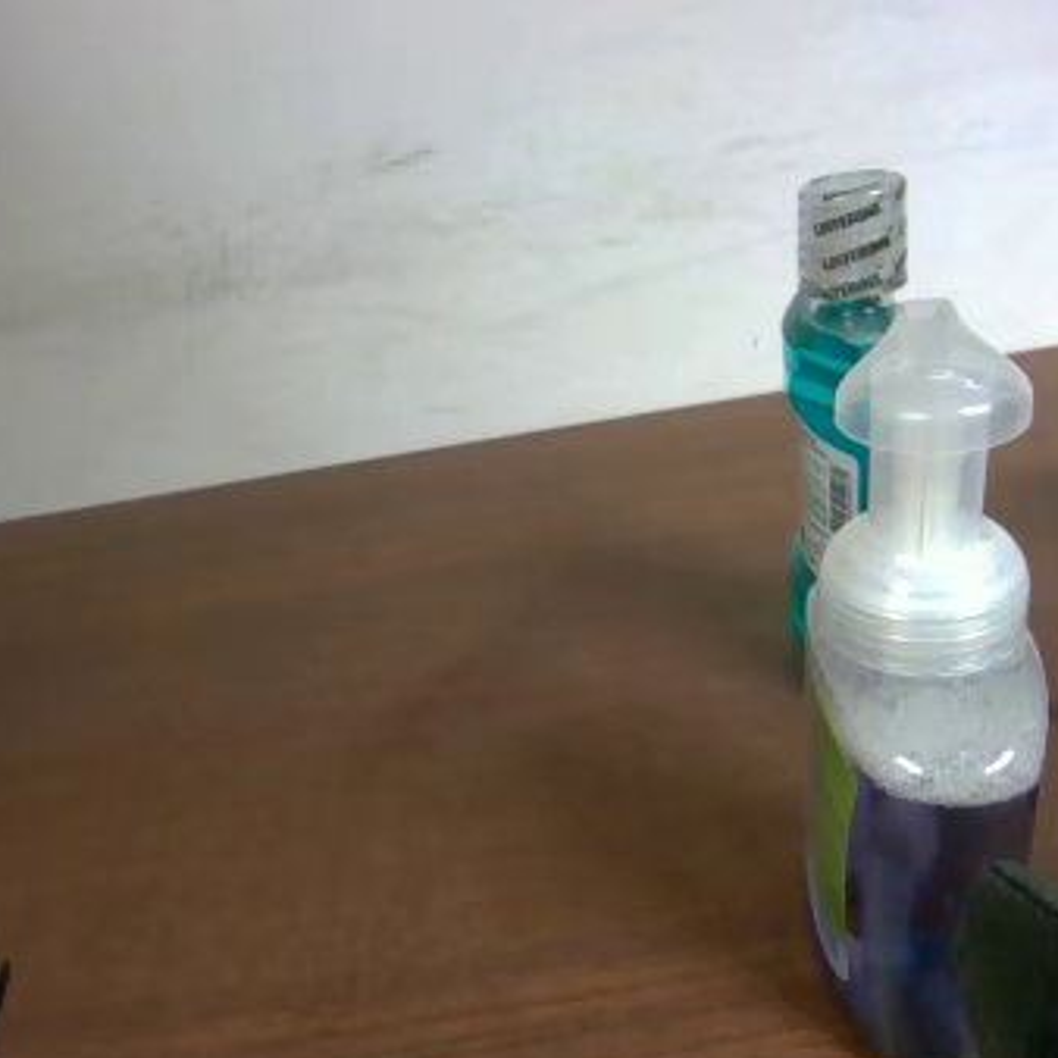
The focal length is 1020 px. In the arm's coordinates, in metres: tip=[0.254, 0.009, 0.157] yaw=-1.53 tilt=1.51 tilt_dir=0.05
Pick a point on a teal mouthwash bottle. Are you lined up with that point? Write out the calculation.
Teal mouthwash bottle: at (852, 201)
Going straight down, the gripper lands: below the picture
Error right in the picture ≈ 0.114 m
Error up in the picture ≈ 0.259 m
Picture right, in the arm's axes = (cos(yaw), sin(yaw)) = (cos(-1.53), sin(-1.53)) = (0.041, -0.999)
Picture up, in the arm's axes = (-sin(yaw), cos(yaw)) = (0.999, 0.041)
Move = error right × picture right + error up × picture up = 0.114 × (0.041, -0.999) + 0.259 × (0.999, 0.041) = (0.263, -0.103) m
Goal = tip + move = (0.254, 0.009) + (0.263, -0.103) = (0.517, -0.094) m
Distance to move = √(0.263² + (-0.103)²) = 0.282 m
Lined up (within 0.02 m)? 0.282 ≥ 0.02, so no
